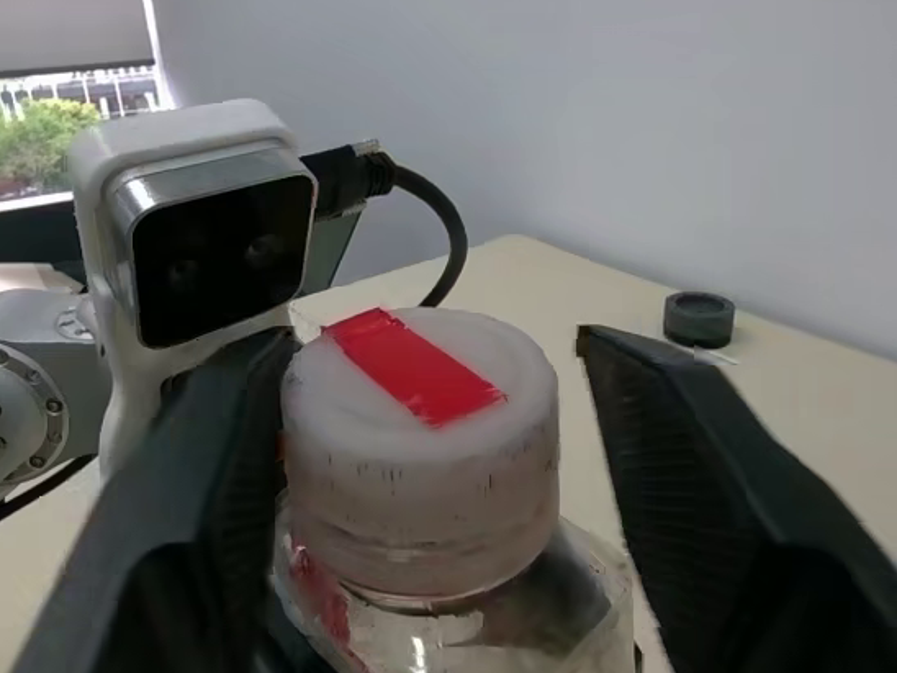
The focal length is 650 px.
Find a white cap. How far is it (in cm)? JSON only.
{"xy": [410, 508], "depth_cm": 7.6}
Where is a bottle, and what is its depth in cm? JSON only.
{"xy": [429, 564], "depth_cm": 7.9}
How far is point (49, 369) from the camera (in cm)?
19.7
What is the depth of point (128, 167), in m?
0.12
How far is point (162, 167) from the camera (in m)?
0.12
